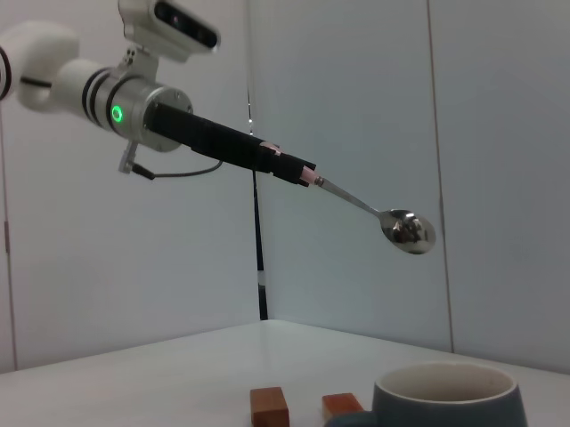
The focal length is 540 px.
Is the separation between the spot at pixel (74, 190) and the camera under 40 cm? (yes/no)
No
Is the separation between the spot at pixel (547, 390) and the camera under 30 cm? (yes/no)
No
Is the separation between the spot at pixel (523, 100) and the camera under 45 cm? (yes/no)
No
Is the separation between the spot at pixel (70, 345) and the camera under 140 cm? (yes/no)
Yes
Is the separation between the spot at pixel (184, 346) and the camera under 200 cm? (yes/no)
Yes
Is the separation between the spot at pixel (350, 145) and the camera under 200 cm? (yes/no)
Yes
